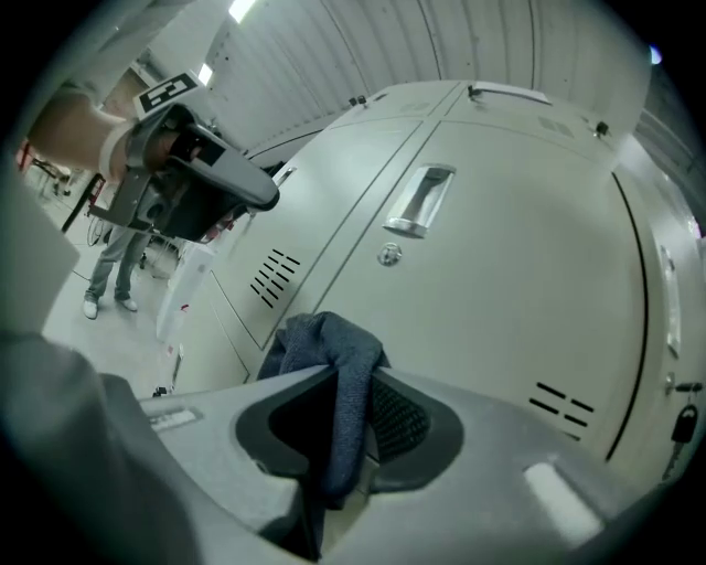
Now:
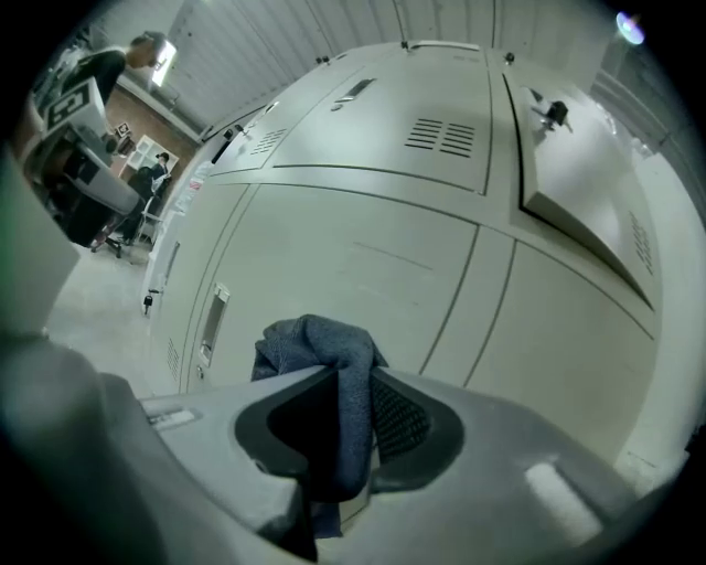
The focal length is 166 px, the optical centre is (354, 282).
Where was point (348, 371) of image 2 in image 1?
on the gripper
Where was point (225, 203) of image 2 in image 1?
[226, 370]
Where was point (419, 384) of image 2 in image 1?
on the gripper
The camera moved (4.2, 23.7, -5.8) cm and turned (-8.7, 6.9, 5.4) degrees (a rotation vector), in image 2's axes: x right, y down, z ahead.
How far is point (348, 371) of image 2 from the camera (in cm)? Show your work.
Match in image 1: it moves with the camera, so can't triangulate
Depth ≈ 10.0 cm
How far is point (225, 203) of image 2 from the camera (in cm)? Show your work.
Match in image 1: (226, 370)
Lens distortion: too large to triangulate
Depth ≈ 22.2 cm
